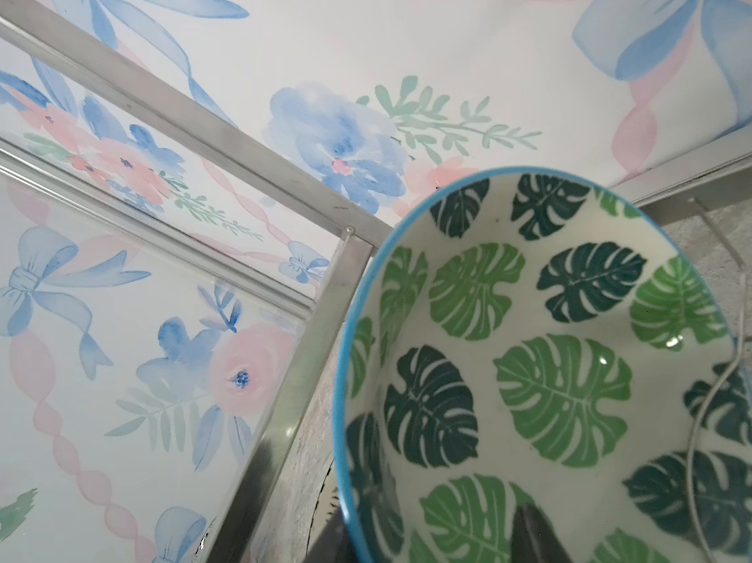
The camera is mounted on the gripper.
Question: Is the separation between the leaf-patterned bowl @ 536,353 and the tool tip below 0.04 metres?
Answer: nope

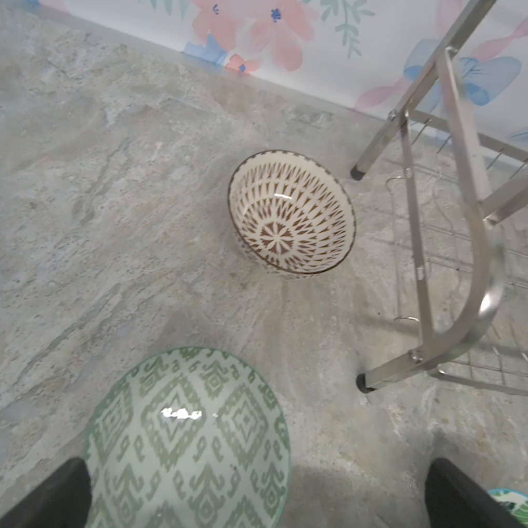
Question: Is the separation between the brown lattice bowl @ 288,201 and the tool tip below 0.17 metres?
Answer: nope

